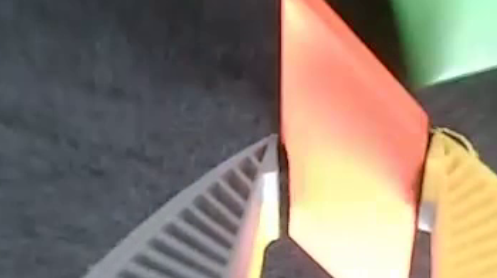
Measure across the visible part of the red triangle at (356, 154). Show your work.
True size ≈ 2.7 cm
Edges: (287, 154), (423, 154)
Size in the image = 423 − 287 = 136 px
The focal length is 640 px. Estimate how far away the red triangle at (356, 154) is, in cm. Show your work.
Distance from the camera = focal length × true size ÷ size in the image = 640 × 2.7 ÷ 136 = 12.7 cm
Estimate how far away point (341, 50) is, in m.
0.117
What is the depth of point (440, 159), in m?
0.122
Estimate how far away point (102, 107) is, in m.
0.129
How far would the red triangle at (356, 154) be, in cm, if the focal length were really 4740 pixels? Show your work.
Distance from the camera = focal length × true size ÷ size in the image = 4740 × 2.7 ÷ 136 = 94.1 cm
